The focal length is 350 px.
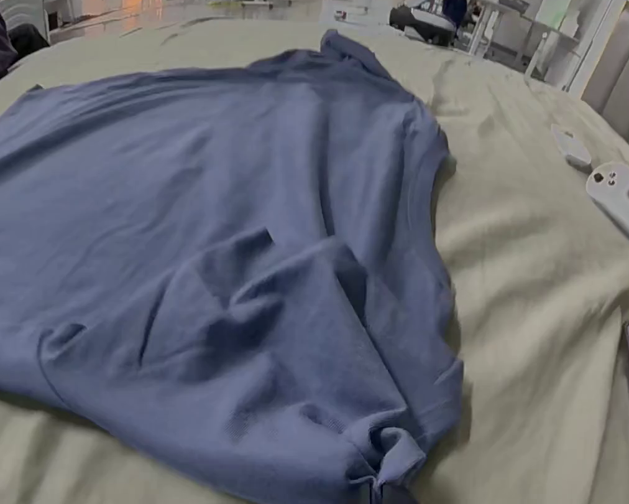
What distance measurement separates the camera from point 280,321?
18.6 cm

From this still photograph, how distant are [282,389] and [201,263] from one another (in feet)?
0.302

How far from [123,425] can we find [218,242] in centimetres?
12.4

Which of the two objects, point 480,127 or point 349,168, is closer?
point 349,168

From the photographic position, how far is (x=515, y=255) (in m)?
0.254

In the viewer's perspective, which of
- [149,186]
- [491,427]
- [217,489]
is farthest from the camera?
[149,186]

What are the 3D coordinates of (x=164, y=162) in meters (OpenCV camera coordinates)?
(-0.133, -0.083, 0.299)

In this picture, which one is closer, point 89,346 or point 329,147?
point 89,346

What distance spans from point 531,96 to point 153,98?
0.731 m

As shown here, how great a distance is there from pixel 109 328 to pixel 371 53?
1.591 feet

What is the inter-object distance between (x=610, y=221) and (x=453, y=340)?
1.050 ft

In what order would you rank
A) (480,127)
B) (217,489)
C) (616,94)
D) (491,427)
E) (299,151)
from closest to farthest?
1. (217,489)
2. (491,427)
3. (299,151)
4. (480,127)
5. (616,94)

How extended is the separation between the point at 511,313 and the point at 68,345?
0.895ft

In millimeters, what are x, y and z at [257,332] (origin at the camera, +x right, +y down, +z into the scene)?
(-31, 41, 182)

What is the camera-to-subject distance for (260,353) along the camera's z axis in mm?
175

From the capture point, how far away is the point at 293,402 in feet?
0.497

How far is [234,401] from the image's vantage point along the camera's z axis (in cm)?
14.9

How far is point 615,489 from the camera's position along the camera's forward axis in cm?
11.8

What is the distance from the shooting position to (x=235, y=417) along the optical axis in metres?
0.143

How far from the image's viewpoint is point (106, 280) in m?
0.208

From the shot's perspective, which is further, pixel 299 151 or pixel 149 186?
pixel 299 151

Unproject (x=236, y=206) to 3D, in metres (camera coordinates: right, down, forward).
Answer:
(-0.057, -0.034, 0.258)

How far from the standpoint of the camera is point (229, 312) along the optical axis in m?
0.183
